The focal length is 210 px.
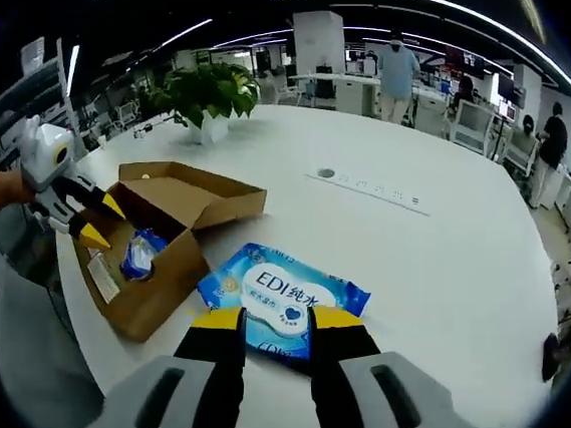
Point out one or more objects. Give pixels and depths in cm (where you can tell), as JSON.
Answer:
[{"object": "wipes pack", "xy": [282, 297], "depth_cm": 21.7}, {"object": "potted plant", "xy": [210, 93], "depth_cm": 54.4}, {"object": "box", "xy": [159, 254]}]

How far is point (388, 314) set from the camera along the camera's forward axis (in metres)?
0.225

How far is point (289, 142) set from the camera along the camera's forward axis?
627 mm

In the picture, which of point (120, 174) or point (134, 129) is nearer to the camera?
point (120, 174)

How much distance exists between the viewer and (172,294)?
229mm

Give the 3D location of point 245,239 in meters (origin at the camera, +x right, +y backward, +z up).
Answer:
(-0.065, -0.337, -0.041)

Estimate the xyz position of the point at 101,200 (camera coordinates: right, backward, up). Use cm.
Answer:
(-25.6, -21.3, 1.9)

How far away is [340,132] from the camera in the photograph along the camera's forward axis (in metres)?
0.682

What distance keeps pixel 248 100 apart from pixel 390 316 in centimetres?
67.2

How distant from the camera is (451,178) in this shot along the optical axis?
0.454 meters

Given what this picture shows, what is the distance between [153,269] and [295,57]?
611.9 centimetres

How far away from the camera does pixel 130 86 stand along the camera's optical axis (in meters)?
4.017

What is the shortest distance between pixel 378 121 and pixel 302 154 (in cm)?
49.3

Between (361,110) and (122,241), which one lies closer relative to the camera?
(122,241)

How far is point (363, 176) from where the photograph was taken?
461mm

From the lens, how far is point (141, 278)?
0.185 meters

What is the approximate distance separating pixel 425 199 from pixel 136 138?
133.7cm

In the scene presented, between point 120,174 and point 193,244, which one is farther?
point 120,174
